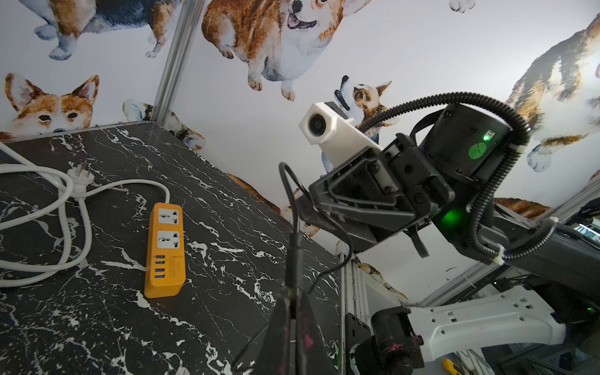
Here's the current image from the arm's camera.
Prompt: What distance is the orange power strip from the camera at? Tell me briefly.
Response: The camera is 347 millimeters from the orange power strip.

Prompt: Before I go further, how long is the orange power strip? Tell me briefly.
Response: I'd say 159 millimeters.

